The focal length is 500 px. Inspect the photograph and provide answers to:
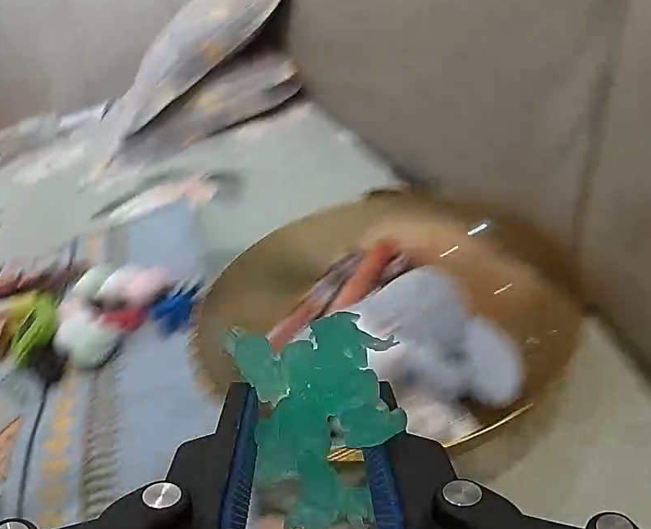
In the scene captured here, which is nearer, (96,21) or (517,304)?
(517,304)

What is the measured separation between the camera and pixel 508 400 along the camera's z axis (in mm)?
299

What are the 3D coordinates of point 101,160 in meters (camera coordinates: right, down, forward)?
(-0.459, -0.214, 0.950)

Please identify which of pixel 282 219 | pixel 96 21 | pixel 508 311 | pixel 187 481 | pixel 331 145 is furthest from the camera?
pixel 96 21

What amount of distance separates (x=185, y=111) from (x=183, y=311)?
0.577 meters

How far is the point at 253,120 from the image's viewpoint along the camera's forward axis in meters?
0.946

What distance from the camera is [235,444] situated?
90 mm

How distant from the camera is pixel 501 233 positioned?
416 millimetres

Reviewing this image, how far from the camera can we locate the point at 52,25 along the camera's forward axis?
1.836m

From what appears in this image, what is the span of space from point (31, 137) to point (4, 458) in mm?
1144

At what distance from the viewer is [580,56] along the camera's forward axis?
0.325 meters

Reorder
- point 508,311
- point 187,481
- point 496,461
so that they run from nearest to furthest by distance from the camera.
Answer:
point 187,481
point 496,461
point 508,311

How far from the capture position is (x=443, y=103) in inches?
19.59

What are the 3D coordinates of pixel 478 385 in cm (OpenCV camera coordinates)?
(10.0, 7.9, 31.3)

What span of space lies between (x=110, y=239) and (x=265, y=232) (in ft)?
0.754

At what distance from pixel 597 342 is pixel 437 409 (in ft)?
0.527

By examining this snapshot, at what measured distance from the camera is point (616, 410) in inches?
11.73

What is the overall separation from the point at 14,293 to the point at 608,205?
25.59 inches

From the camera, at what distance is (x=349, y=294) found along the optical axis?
0.395 metres

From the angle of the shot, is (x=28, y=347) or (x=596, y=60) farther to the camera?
(x=28, y=347)

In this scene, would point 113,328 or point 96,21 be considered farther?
point 96,21

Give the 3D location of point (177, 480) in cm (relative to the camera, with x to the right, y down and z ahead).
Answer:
(-2.6, 3.9, 8.2)

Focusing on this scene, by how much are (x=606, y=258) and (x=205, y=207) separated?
19.91 inches
